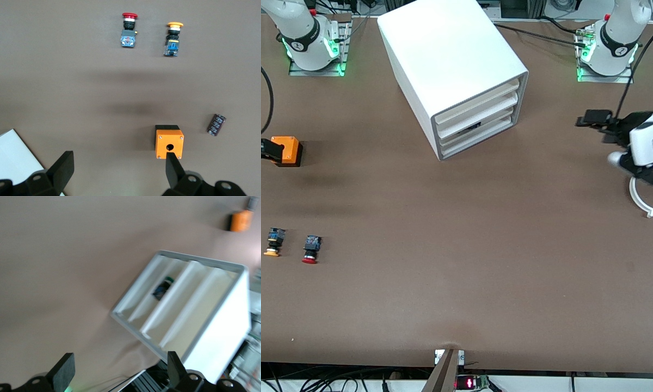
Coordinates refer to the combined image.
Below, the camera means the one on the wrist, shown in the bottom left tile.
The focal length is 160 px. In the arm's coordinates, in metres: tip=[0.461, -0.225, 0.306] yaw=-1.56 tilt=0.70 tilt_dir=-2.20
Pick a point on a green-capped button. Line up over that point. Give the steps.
Green-capped button: at (162, 286)
Going straight down, the gripper lands at: (57, 274)
Offset right in the picture ~ 0.271 m
Offset up in the picture ~ -0.073 m
Picture right, in the arm's axes = (cos(yaw), sin(yaw)) = (cos(-1.56), sin(-1.56)) = (0.011, -1.000)
Picture up, in the arm's axes = (-sin(yaw), cos(yaw)) = (1.000, 0.011)
Move = offset right * picture right + offset up * picture up = 0.271 * (0.011, -1.000) + (-0.073) * (1.000, 0.011) = (-0.070, -0.272) m
New position = tip + move = (0.461, -0.225) + (-0.070, -0.272) = (0.391, -0.497) m
Length of the move = sqrt((-0.070)**2 + (-0.272)**2) = 0.281 m
Already lined up (within 0.02 m)? 0.281 >= 0.02, so no
